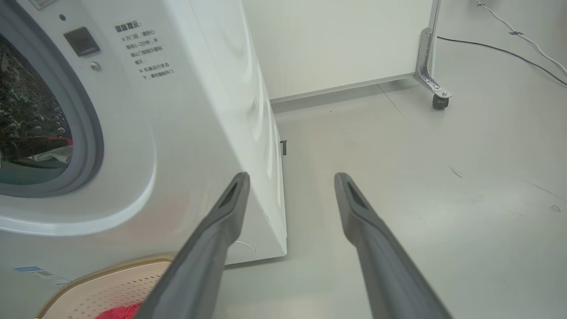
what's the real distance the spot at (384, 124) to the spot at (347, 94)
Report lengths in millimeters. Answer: 264mm.
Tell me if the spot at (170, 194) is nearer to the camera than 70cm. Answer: Yes.
